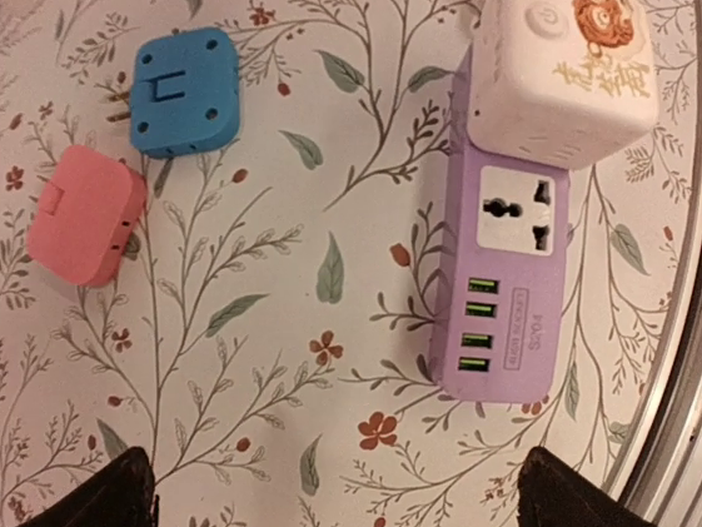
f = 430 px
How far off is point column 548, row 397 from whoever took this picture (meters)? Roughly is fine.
0.19
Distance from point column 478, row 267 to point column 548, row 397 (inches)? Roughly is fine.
3
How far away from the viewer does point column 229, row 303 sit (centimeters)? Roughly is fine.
19
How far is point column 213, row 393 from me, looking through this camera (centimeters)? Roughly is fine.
19
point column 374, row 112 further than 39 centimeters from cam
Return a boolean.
False
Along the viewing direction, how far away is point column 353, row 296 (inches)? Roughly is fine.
8
